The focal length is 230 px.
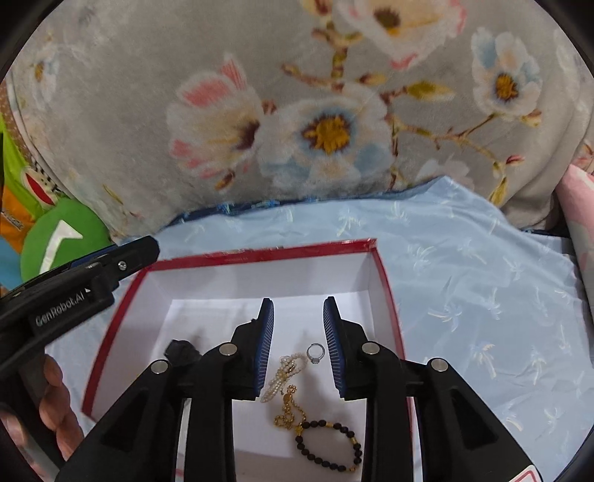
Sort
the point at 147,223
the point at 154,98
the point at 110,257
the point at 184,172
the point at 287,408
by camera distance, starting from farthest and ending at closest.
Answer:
the point at 147,223, the point at 184,172, the point at 154,98, the point at 287,408, the point at 110,257

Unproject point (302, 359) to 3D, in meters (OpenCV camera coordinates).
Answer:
(0.005, 0.126, 0.244)

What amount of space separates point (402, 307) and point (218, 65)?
0.396 m

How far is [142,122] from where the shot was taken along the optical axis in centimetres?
26.8

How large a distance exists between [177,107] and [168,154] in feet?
0.309

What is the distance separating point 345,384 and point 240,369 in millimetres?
35

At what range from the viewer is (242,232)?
0.365 m

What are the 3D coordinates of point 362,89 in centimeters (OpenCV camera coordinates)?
(8.4, -21.0, 24.1)

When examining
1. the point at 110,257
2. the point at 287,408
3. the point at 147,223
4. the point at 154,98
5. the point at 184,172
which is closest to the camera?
the point at 110,257

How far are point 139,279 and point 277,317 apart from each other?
21.3 cm

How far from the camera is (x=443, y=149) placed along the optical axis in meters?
0.294

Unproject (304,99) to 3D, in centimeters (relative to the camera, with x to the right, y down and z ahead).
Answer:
(0.8, -20.1, 26.2)

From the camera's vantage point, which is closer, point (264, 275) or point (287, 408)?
point (287, 408)

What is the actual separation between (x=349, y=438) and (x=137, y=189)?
550 millimetres

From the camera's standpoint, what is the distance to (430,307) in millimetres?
258

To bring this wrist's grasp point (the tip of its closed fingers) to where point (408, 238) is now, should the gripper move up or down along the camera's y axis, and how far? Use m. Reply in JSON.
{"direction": "up", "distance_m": 0.053}

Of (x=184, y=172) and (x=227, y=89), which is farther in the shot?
(x=184, y=172)

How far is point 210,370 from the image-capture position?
0.061 meters

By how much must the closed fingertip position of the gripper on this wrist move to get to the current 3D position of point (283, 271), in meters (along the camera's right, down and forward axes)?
(-0.020, -0.009, 0.151)

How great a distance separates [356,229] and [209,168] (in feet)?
0.867

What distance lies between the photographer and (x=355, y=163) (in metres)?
0.344

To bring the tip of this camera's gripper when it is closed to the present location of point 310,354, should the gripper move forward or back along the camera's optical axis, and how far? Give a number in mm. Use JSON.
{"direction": "forward", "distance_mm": 118}

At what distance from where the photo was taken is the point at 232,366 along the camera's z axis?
0.221 ft

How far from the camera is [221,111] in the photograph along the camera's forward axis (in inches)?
10.72

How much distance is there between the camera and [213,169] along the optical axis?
361mm

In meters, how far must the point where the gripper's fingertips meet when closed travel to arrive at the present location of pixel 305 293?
0.178

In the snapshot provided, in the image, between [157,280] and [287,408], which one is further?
[157,280]
